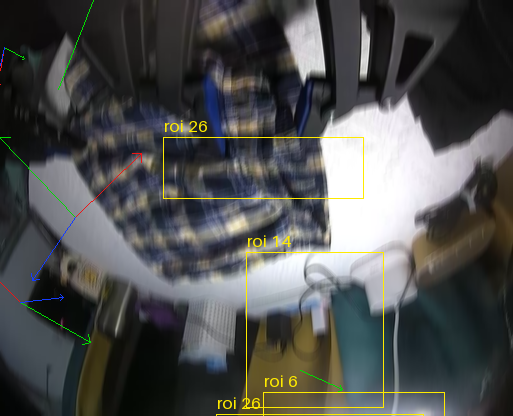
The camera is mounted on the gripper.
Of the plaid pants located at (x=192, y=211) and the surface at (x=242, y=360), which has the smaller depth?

the plaid pants located at (x=192, y=211)

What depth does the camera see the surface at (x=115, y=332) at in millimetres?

approximately 278 millimeters

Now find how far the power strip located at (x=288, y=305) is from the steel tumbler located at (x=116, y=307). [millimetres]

approximately 395 millimeters

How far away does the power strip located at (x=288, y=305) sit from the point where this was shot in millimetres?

approximately 339 millimeters

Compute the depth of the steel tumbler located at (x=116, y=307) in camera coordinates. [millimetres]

approximately 326 millimeters

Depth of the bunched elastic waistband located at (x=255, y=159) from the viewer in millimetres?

approximately 108 millimeters

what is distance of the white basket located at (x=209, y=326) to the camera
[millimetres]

approximately 344 millimeters

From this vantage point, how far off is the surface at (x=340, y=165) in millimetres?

approximately 166 millimeters

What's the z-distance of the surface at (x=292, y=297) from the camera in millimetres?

approximately 341 millimeters

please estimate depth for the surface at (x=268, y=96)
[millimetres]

approximately 99 millimeters

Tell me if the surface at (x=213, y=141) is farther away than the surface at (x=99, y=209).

no

